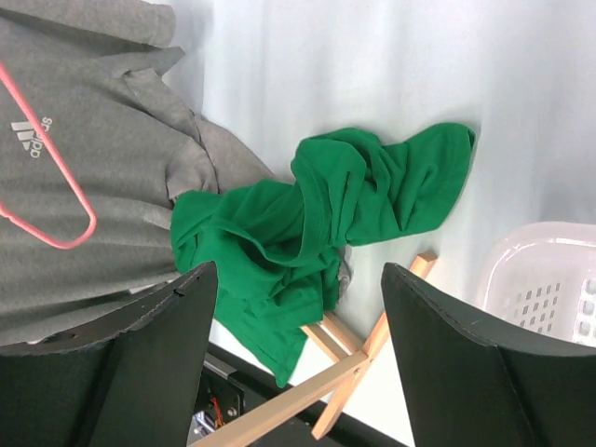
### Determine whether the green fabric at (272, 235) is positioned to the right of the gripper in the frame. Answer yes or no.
no

